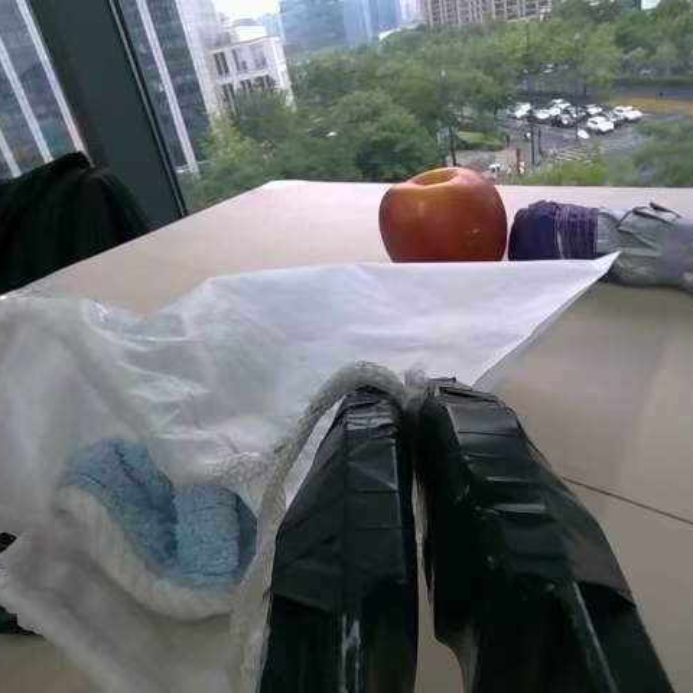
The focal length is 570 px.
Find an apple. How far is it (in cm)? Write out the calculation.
Pixel: (443, 215)
Edge pixels: (380, 216), (505, 213)
Apparent size = √((505 - 380)² + (216 - 213)²) = 125 px
True size ≈ 8.4 cm
Depth = focal length × true size / apparent size = 570 × 8.4 / 125 = 38.3 cm
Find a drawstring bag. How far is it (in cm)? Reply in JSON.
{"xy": [173, 527], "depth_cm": 19.5}
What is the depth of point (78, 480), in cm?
18.0
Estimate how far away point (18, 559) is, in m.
0.185
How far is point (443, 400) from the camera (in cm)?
8.2
